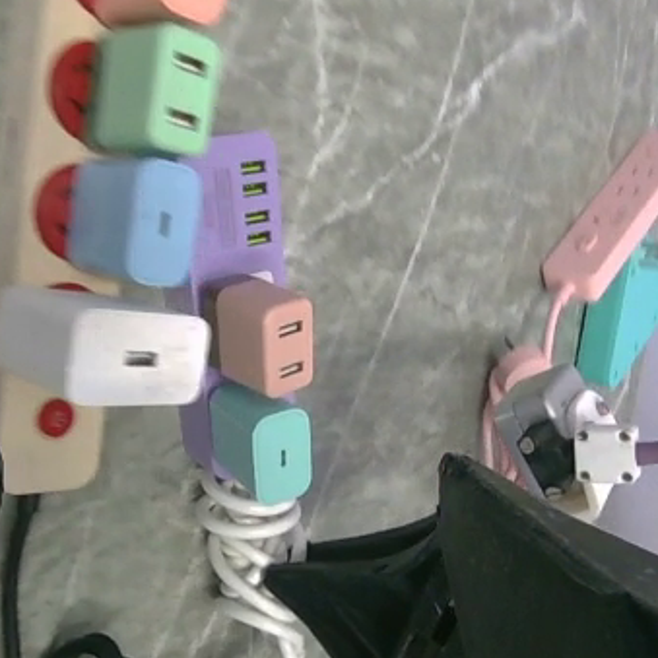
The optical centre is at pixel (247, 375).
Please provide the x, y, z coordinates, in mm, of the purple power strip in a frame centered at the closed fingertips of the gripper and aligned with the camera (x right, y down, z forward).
(-1, -105, 181)
